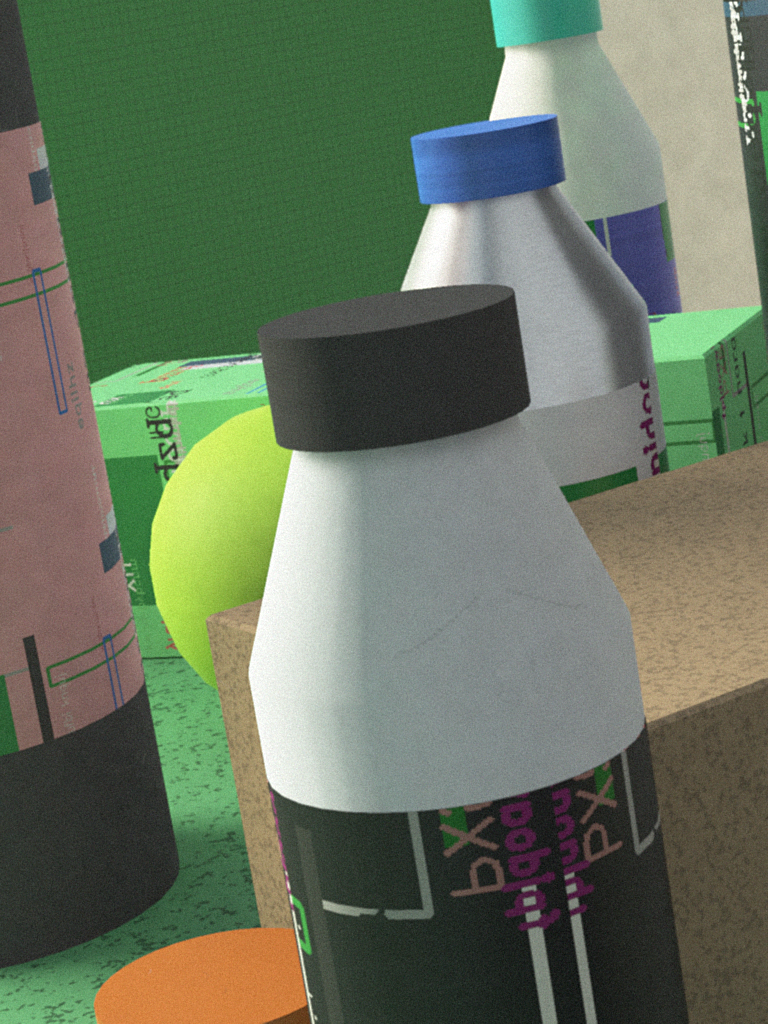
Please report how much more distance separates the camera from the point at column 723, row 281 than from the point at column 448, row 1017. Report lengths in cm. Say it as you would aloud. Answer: three hundred forty centimetres
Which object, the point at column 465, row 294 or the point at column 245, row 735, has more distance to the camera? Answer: the point at column 245, row 735
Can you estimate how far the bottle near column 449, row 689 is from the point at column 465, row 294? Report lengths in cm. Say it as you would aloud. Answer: five centimetres
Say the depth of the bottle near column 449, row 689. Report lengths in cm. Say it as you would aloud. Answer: twenty-seven centimetres
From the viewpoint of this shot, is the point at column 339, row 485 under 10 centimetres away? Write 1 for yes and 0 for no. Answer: 0
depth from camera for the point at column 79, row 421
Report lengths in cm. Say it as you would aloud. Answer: forty-six centimetres
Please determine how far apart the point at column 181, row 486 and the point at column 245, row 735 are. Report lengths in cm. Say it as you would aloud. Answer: sixteen centimetres
